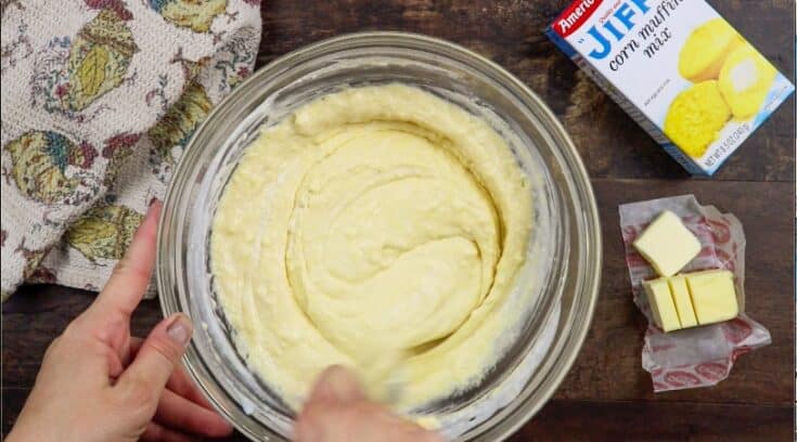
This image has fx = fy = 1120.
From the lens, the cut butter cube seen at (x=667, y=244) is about 0.77 m away.
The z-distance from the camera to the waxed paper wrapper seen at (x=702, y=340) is 0.77 m.
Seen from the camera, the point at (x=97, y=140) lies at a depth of 0.76 m.
